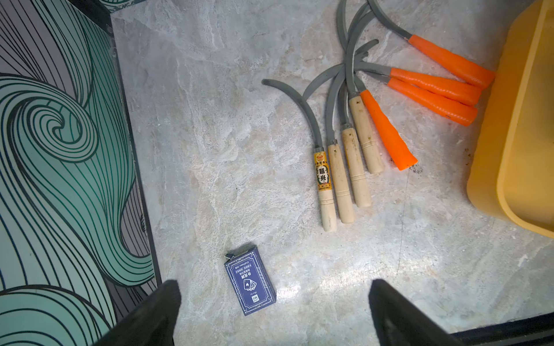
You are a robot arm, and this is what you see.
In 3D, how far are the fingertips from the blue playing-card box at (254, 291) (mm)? Close to 275 mm.
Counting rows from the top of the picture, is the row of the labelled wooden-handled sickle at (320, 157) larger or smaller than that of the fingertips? The row number is smaller for the labelled wooden-handled sickle at (320, 157).
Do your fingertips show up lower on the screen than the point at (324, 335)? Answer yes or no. No.
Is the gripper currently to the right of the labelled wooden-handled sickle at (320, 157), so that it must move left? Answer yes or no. no
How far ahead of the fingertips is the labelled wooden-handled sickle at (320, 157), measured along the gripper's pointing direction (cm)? 24.9 cm forward.
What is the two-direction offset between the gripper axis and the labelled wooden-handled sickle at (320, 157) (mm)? Move 81 mm right and 36 mm down.
